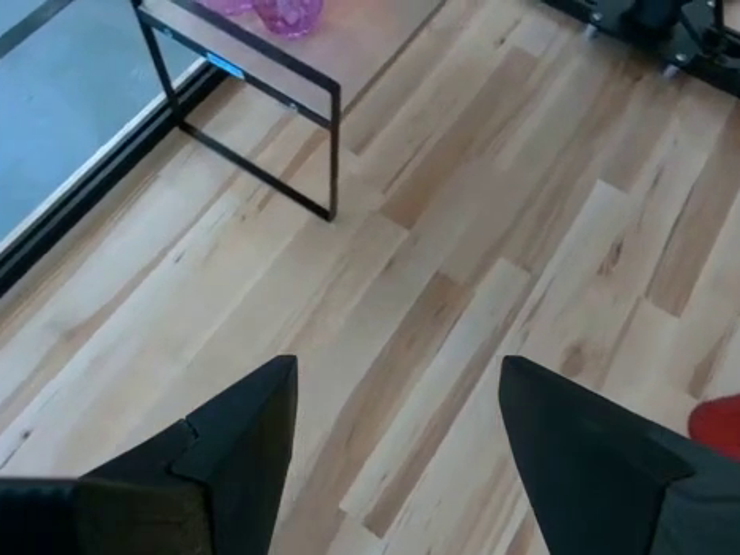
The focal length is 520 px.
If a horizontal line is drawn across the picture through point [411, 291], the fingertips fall below it.
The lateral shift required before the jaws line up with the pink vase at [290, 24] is 65mm to the left.
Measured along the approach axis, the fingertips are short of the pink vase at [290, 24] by 348mm.
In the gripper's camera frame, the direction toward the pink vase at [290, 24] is up.
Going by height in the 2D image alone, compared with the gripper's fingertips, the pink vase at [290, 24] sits higher.
